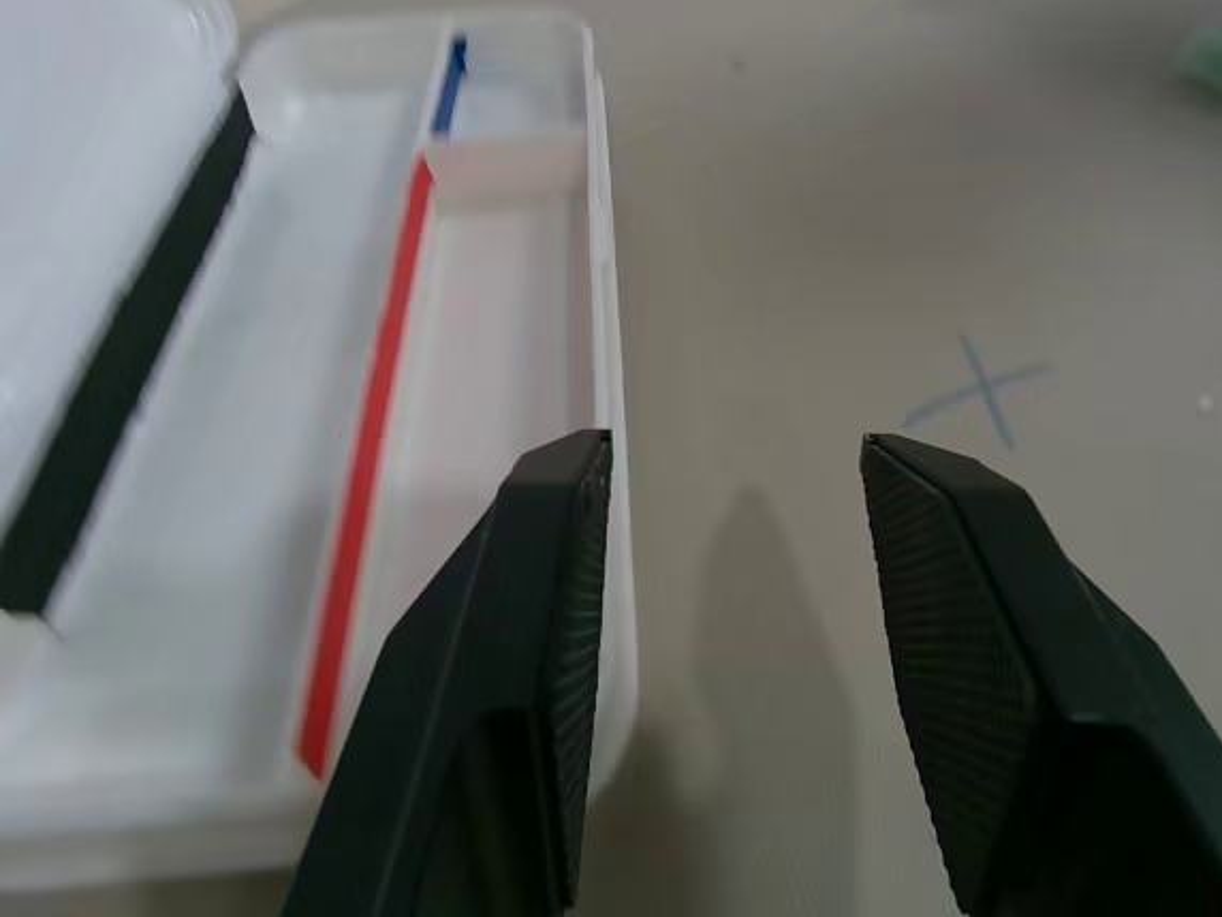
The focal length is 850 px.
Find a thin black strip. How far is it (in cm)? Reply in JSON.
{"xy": [101, 413], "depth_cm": 14.4}
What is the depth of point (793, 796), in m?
0.108
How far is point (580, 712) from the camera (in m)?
0.071
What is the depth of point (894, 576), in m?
0.101
